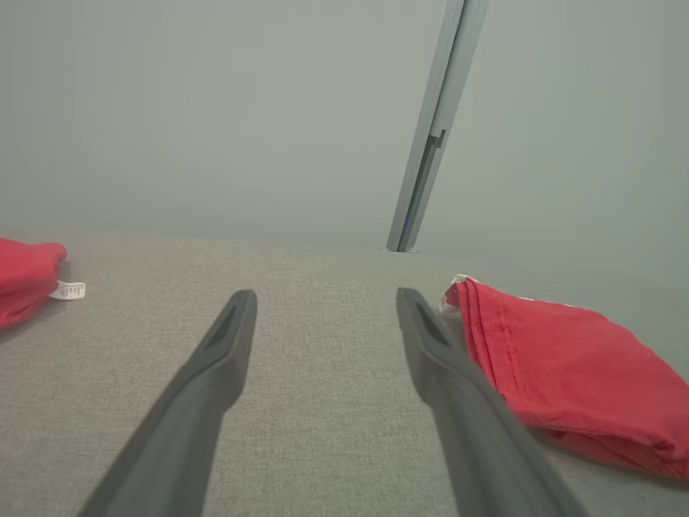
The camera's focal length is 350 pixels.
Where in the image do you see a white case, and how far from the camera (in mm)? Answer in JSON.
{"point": null, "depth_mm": null}
